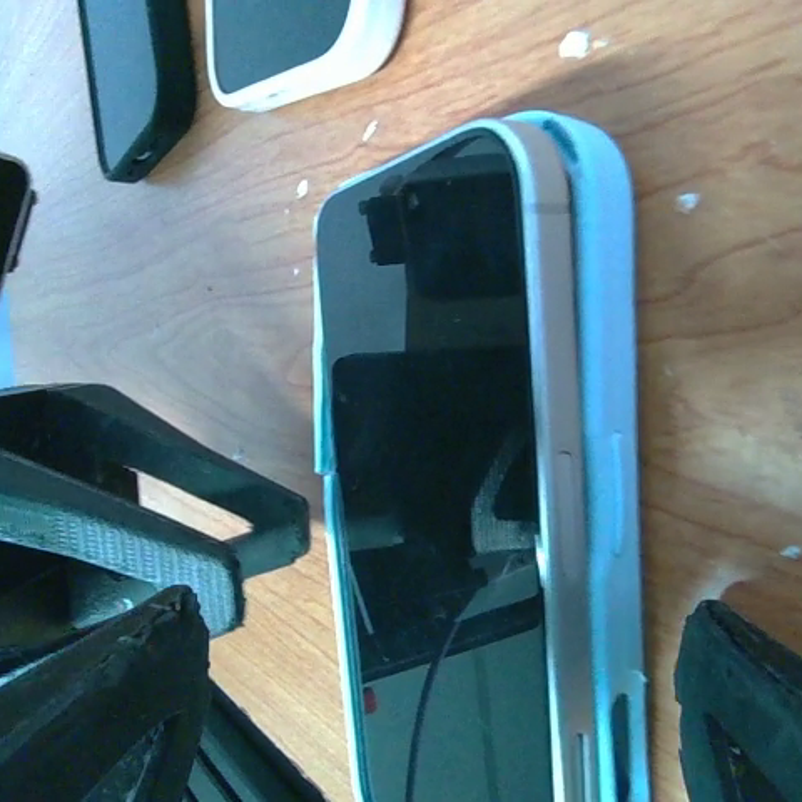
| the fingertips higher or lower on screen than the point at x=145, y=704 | higher |
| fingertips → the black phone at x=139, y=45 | 209 mm |
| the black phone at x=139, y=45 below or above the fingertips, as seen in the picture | above |
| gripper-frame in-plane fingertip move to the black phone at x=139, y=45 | left by 100 mm / up by 77 mm |
